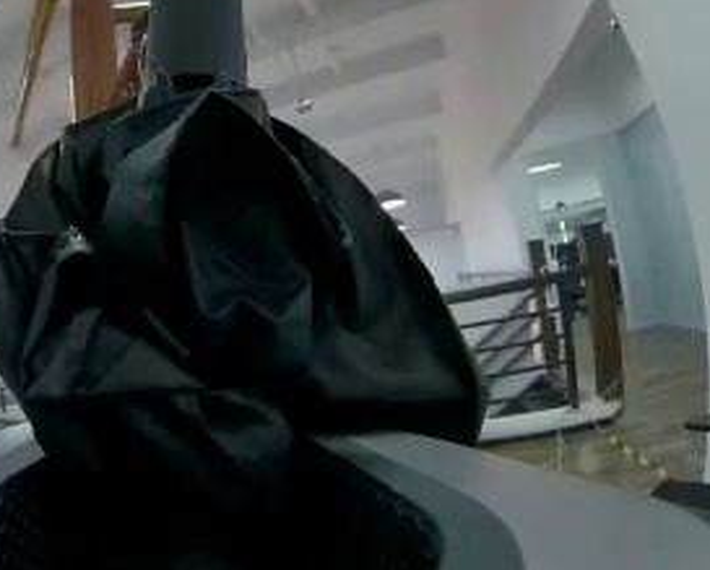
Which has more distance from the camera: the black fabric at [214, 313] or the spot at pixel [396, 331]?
The spot at pixel [396, 331]
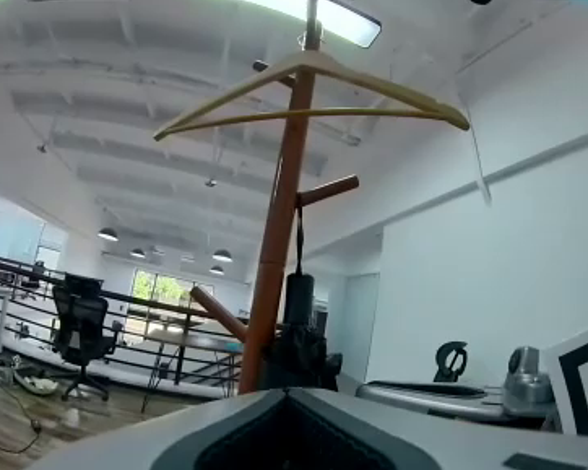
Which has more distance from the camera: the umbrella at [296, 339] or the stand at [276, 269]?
The stand
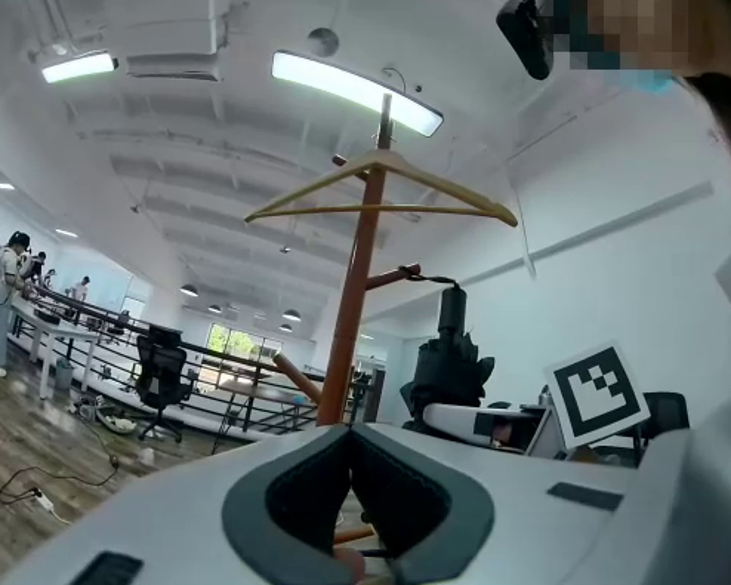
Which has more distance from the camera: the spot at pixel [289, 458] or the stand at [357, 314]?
The stand at [357, 314]
